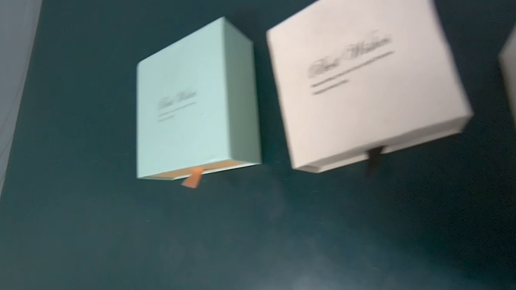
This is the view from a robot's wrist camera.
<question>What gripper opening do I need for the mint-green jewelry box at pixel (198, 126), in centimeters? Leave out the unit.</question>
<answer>9.8</answer>
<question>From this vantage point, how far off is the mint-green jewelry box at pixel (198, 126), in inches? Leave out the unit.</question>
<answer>7.0</answer>
